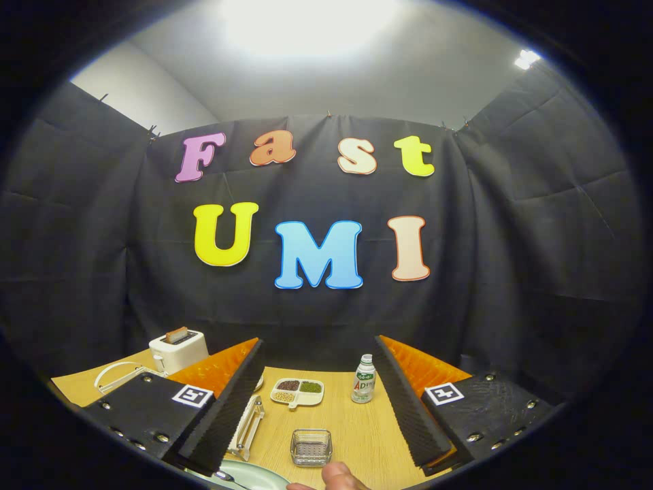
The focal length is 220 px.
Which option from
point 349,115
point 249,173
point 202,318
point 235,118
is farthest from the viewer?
point 235,118

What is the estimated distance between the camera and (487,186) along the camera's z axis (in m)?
0.76

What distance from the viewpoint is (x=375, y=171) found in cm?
91.3

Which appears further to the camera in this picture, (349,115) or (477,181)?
(349,115)

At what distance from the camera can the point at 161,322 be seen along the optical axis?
76.2cm

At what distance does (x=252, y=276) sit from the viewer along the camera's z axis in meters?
0.83

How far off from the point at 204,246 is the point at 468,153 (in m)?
1.34

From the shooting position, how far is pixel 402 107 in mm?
1846

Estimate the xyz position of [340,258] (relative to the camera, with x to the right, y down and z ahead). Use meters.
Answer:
(0.053, 0.061, 0.849)

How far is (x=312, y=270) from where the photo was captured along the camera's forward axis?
84.1 cm

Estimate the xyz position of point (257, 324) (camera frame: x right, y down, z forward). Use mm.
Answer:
(-275, 364, 806)

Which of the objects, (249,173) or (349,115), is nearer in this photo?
(249,173)

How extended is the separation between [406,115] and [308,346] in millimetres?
2576

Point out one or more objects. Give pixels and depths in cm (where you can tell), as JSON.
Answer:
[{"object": "toaster", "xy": [178, 350], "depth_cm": 48.2}, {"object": "pale green plate", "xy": [251, 475]}, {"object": "white wire dish rack", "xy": [118, 376]}, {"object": "small clear glass dish", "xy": [311, 446]}, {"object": "bench", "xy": [357, 422]}, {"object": "divided snack tray", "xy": [296, 392], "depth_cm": 52.6}]

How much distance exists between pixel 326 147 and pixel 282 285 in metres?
0.72

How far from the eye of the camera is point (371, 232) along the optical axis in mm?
865

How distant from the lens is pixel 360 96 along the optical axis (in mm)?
1797

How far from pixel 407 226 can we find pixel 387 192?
186 mm
